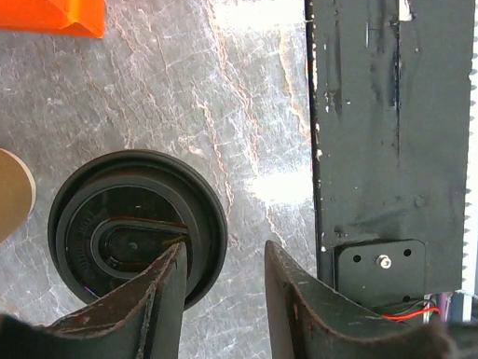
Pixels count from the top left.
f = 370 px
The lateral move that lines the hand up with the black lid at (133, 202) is 0.04m to the left.
